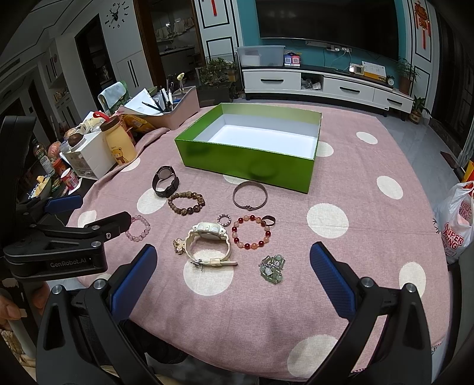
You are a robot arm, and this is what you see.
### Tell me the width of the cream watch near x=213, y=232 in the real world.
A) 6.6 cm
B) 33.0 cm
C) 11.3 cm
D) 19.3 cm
A

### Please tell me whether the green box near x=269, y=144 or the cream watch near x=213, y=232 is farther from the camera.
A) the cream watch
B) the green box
B

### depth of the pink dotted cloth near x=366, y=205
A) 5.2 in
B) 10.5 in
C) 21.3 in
B

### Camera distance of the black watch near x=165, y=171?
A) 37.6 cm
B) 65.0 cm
A

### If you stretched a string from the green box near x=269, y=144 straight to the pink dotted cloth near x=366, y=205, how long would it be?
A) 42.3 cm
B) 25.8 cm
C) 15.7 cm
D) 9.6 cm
B

